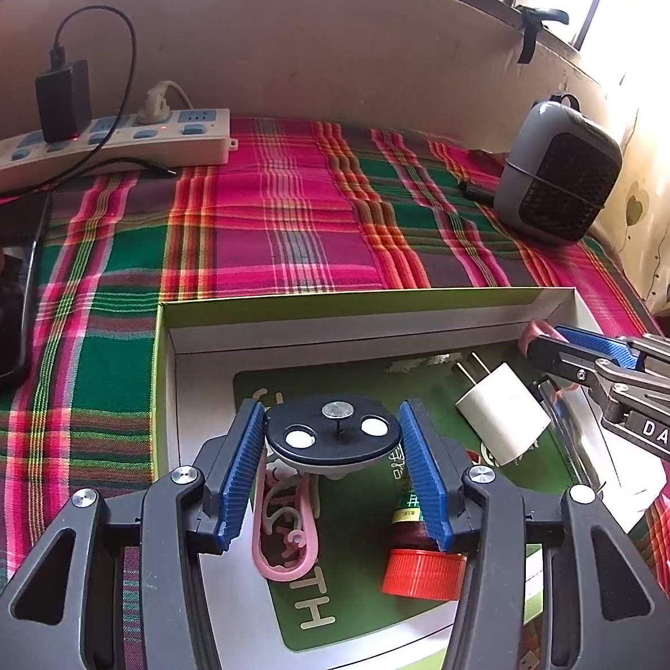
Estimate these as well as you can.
If this photo were rotated 180 degrees, would the power strip end up to the right or left of the pink clip?
=> Right.
Looking at a see-through print of this image from the printed side, is the white charger plug to the right or left of the power strip?
=> Right.
From the camera's view, which of right or left makes the statement 'the pink clip lies to the ___ of the red-capped bottle near (422, 565)' true?
=> Left.
Suppose the power strip and the white charger plug traded spots. Would the power strip then be farther from the camera than the white charger plug?
=> No.
If a sensor reports each object's distance from the lens in meters, which reading would be higher, the white charger plug or the red-capped bottle near (422, 565)?
=> The white charger plug.
If a second camera were placed far out along the first camera's view direction, facing back at it, which object would it see as more distant, the red-capped bottle near (422, 565) or the power strip?
=> The red-capped bottle.
